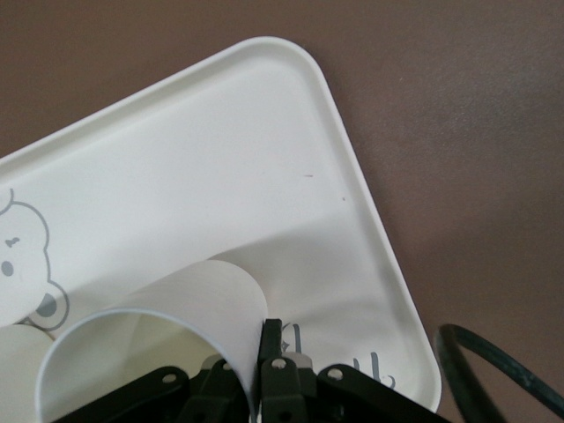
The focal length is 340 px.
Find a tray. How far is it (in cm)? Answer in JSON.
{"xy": [226, 162], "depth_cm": 18.9}
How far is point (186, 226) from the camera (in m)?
0.19
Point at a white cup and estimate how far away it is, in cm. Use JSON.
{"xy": [204, 310], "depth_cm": 11.6}
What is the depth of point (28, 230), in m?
0.21
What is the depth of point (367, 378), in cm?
10.8
